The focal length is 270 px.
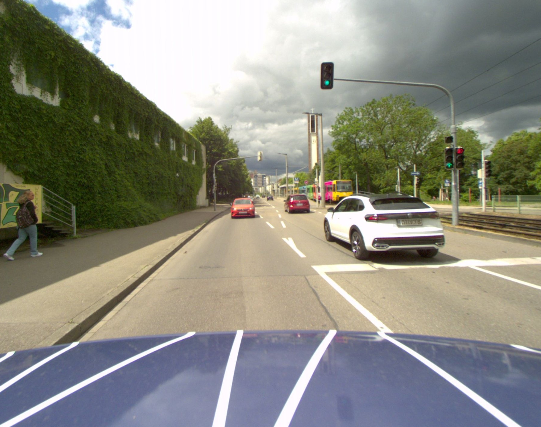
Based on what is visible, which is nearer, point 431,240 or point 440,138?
point 431,240

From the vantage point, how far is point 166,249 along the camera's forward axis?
8586 millimetres

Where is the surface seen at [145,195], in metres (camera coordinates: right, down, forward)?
(-8.30, -1.17, 17.14)

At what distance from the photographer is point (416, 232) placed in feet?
16.7

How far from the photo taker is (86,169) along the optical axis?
11021mm

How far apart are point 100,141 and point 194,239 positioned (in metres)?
6.89

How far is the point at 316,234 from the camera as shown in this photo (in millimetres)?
11551

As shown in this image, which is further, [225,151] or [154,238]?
[225,151]

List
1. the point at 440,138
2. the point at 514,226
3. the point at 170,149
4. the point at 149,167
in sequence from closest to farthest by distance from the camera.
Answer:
the point at 514,226 < the point at 149,167 < the point at 170,149 < the point at 440,138

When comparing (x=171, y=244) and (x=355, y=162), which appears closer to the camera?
(x=171, y=244)

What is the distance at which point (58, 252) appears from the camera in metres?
7.57

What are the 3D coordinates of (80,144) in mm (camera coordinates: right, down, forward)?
(-8345, -2974, 10911)

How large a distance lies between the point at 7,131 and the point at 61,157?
2.29m

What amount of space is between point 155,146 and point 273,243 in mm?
13538

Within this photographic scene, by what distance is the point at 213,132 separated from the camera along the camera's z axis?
1400 inches

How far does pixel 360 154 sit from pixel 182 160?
34.0 meters

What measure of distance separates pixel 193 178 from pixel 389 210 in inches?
1023

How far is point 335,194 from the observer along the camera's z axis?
42168 mm

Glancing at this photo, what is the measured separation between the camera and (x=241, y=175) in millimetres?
59311

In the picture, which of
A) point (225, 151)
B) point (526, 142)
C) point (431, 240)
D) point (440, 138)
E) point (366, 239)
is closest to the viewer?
point (431, 240)

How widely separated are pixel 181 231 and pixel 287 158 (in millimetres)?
44512

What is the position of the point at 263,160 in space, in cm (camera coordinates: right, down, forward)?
(-96, -571, 2895)

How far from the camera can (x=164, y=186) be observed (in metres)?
20.2
